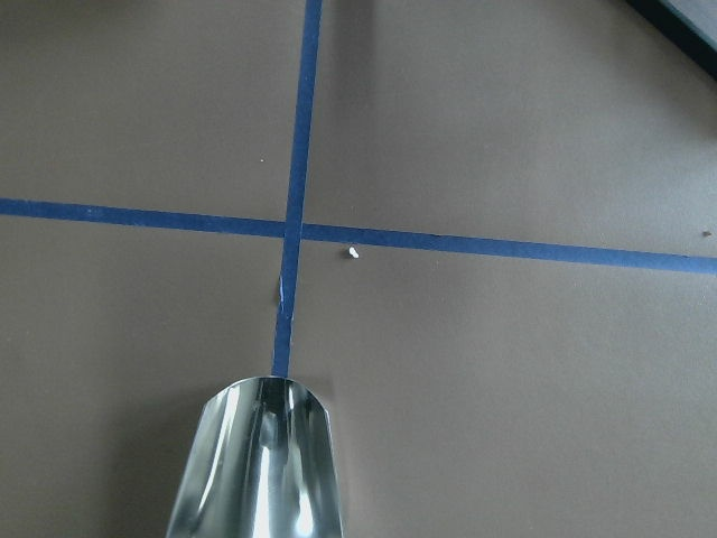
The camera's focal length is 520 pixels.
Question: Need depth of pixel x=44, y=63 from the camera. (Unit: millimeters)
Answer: ~317 mm.

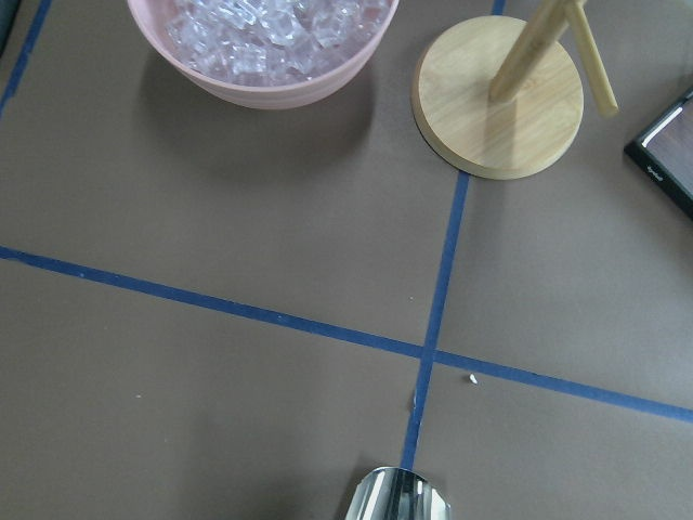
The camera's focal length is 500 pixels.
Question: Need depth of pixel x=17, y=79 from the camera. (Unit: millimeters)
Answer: ~440 mm.

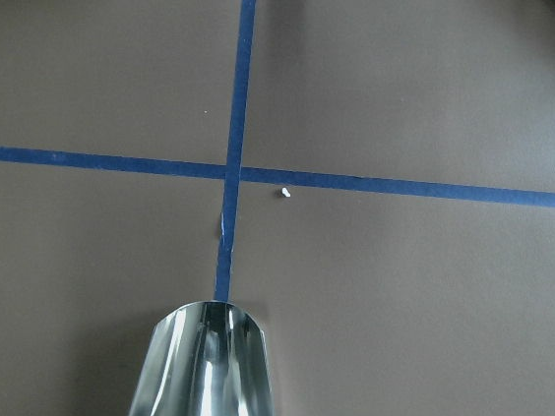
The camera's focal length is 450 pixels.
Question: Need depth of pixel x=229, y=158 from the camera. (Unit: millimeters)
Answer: ~322 mm.

